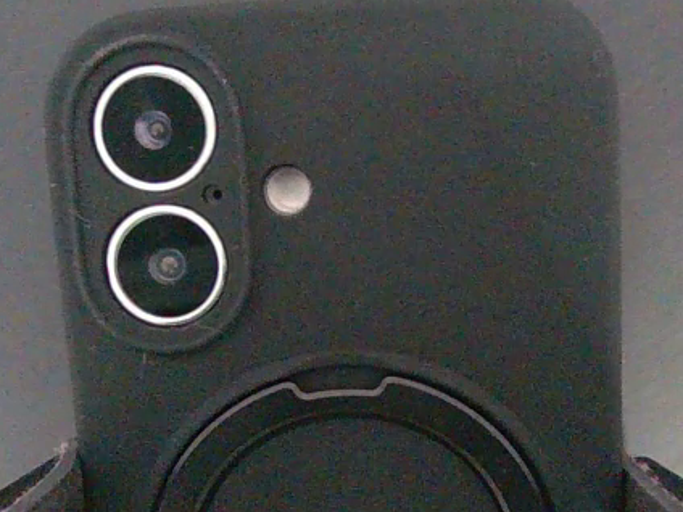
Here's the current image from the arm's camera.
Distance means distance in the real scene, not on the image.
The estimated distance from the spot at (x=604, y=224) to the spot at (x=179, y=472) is 6.9 centimeters.
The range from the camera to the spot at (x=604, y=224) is 8.6 centimeters.
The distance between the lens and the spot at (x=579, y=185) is 8.6 centimeters.
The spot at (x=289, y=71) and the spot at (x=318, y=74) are 0.4 centimeters apart.
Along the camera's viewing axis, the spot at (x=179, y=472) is 8.9 centimeters out.
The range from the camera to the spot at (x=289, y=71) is 8.7 centimeters.
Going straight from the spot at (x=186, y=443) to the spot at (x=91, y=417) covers 1.4 centimeters.
